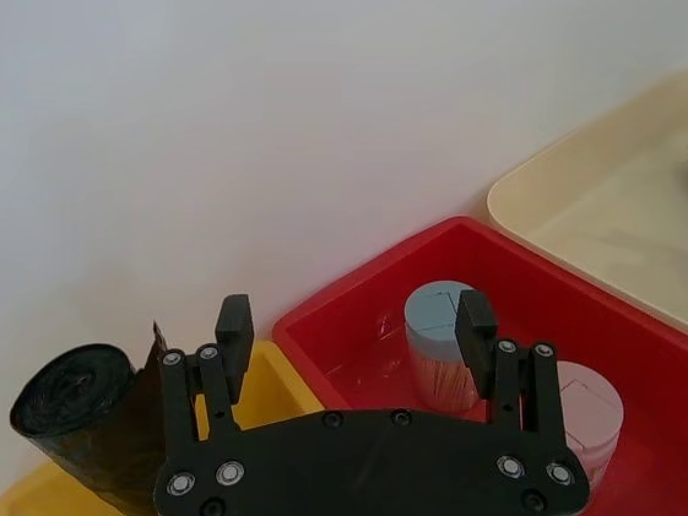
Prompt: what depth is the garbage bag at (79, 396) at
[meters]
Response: Estimated at 0.188 meters.

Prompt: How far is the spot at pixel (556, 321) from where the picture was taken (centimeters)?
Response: 33.1 centimeters from the camera.

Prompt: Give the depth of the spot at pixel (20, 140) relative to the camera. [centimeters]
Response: Somewhere near 21.3 centimeters.

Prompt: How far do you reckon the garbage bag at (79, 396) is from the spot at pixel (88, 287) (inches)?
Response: About 3.4 inches, straight-line.

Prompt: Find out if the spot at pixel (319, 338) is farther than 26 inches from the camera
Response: No.

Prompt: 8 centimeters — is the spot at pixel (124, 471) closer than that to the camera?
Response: No.

